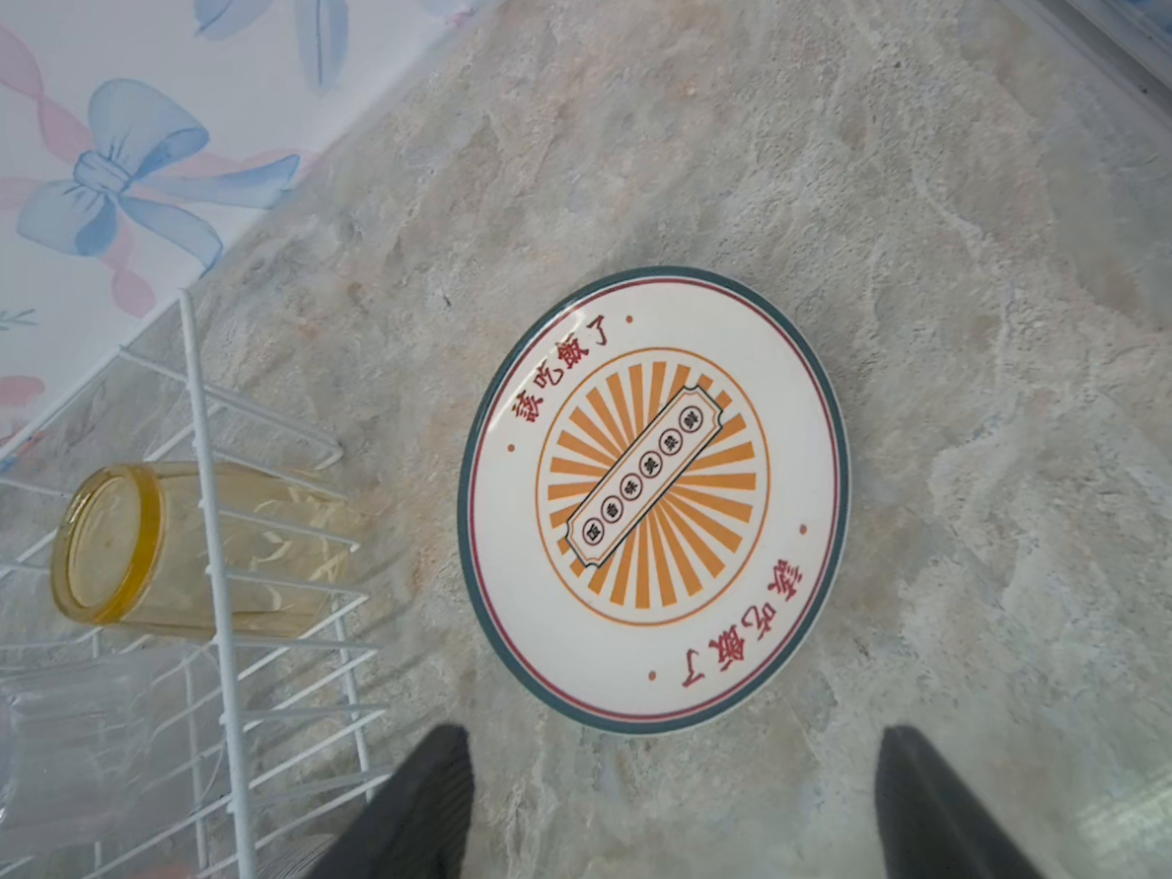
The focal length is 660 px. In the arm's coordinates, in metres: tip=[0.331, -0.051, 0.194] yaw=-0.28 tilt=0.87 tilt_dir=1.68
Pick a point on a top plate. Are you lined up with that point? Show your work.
Top plate: at (653, 479)
Where the gripper would land if lowered straight down: (858, 670)
Error right in the image ≈ -0.074 m
Error up in the image ≈ 0.070 m
Image right, in the arm's axes = (cos(yaw), sin(yaw)) = (cos(-0.28), sin(-0.28)) = (0.961, -0.276)
Image up, in the arm's axes = (-sin(yaw), cos(yaw)) = (0.276, 0.961)
Move = error right × image right + error up × image up = -0.074 × (0.961, -0.276) + 0.070 × (0.276, 0.961) = (-0.052, 0.088) m
Goal = tip + move = (0.331, -0.051) + (-0.052, 0.088) = (0.279, 0.037) m
Distance to move = √((-0.052)² + 0.088²) = 0.102 m
Lined up (within 0.02 m)? 0.102 ≥ 0.02, so no
